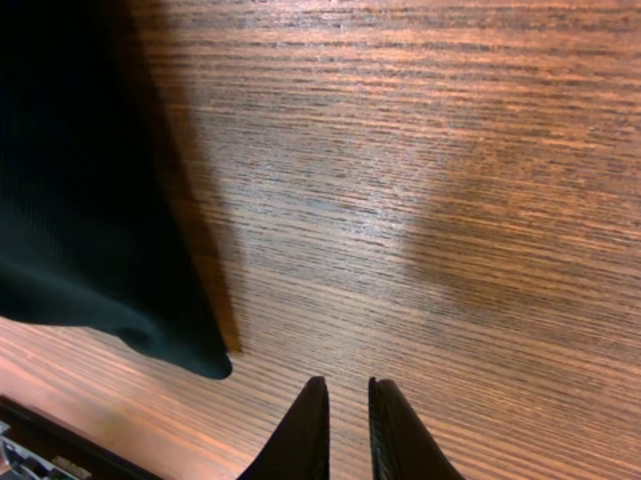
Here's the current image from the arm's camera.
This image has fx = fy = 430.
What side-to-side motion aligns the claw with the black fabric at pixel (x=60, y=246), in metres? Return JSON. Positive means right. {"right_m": -0.081}
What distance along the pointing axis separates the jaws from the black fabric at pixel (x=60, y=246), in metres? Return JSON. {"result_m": 0.033}
